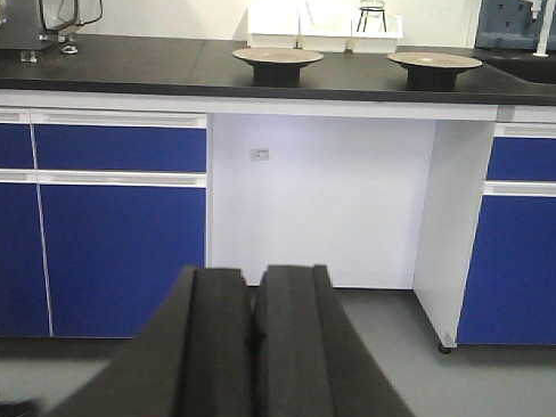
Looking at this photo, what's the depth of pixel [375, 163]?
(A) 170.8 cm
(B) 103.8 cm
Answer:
A
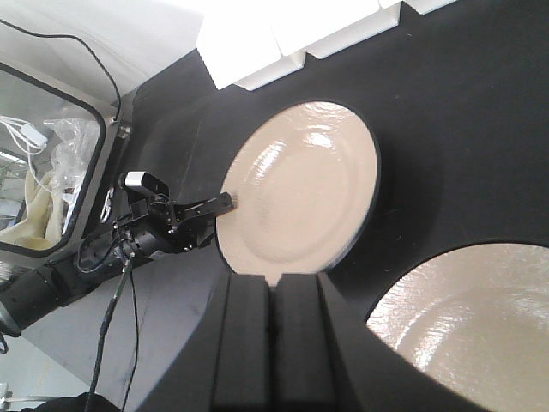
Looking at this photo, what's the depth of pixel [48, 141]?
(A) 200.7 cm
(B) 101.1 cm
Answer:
B
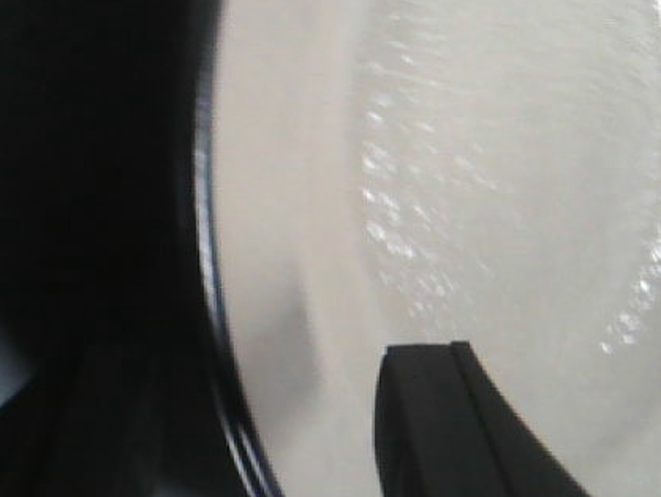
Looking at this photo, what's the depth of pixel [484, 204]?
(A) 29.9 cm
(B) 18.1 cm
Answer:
B
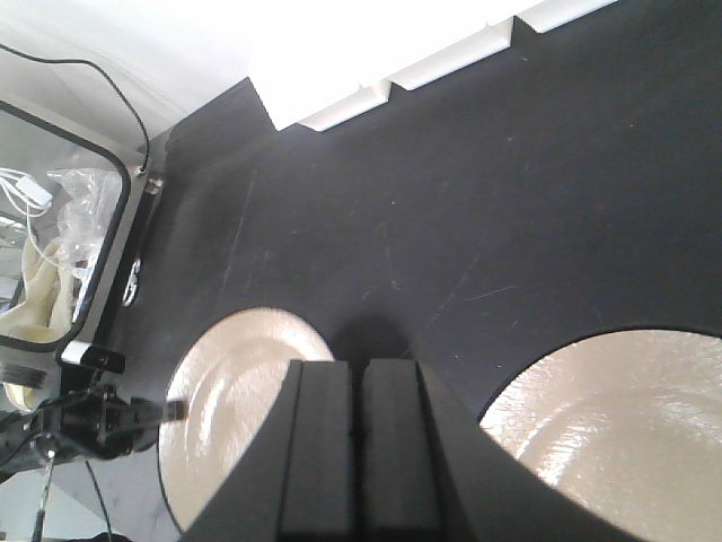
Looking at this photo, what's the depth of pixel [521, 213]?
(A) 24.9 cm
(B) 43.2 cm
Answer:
B
